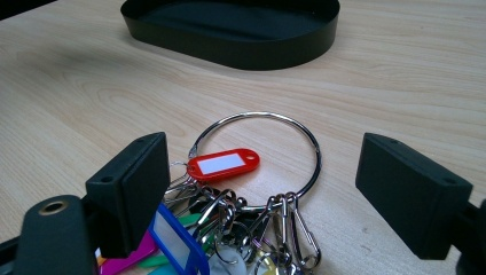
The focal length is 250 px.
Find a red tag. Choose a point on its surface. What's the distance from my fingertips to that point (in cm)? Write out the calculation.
Where the fingertips would meet: pixel (262, 156), depth ≈ 11.2 cm
Red tag: pixel (214, 166), depth ≈ 15.2 cm
Forward = object depth - fingertip depth = 15.2 - 11.2 = 4.0 cm
Right of the fingertips ≈ -2.5 cm
Down from the fingertips ≈ 0.9 cm
Total distance = √(forward² + right² + down²) = √(4.0² + (-2.5)² + 0.9²) = 4.8 cm
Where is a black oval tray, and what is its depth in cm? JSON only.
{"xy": [261, 34], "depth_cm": 29.0}
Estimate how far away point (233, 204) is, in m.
0.13
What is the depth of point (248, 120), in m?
0.19
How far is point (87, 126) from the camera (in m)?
0.21
